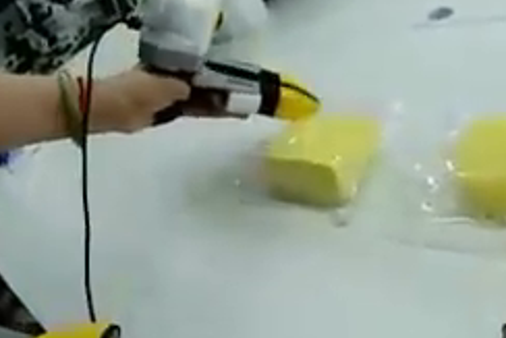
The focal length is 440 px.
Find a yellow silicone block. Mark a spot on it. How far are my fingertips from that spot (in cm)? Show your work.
Where the fingertips would meet: pixel (346, 316), depth ≈ 12.8 cm
Yellow silicone block: pixel (318, 160), depth ≈ 36.1 cm
Ahead = object depth - fingertip depth = 36.1 - 12.8 = 23.3 cm
Right of the fingertips ≈ -0.5 cm
Down from the fingertips ≈ -3.7 cm
Straight-line distance = sqrt(ahead^2 + right^2 + down^2) = sqrt(23.3^2 + (-0.5)^2 + (-3.7)^2) = 23.6 cm
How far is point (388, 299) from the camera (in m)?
0.277
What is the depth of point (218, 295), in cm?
33.8
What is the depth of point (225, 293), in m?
0.336
